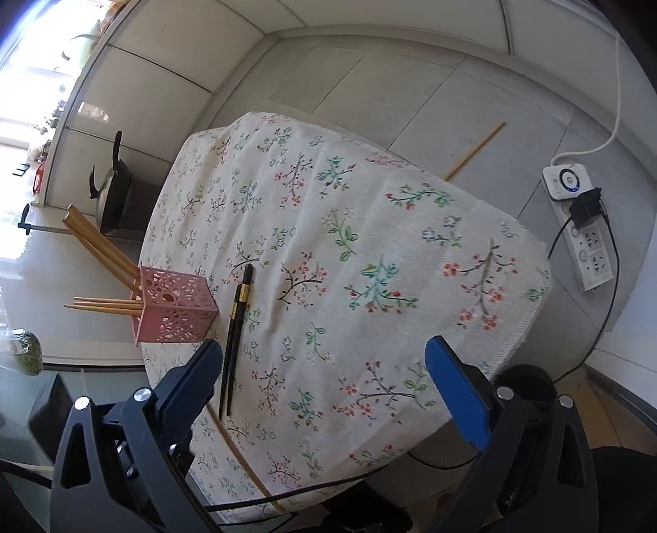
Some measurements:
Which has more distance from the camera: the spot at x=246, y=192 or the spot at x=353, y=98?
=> spot at x=353, y=98
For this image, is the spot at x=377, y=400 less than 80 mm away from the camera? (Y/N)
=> N
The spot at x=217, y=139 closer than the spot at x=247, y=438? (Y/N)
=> N
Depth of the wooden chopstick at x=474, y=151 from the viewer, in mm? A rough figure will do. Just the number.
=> 379
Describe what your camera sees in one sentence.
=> A table covered with a floral cloth holds a pink basket of wooden chopsticks and a pair of dark chopsticks, with a white power strip beyond the table and my gripper's jaws in the foreground.
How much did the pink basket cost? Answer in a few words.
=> I can't tell from a photo.
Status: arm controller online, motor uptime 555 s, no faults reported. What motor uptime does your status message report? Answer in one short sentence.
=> The motor uptime is 555 s.
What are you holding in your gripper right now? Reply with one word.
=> Nothing
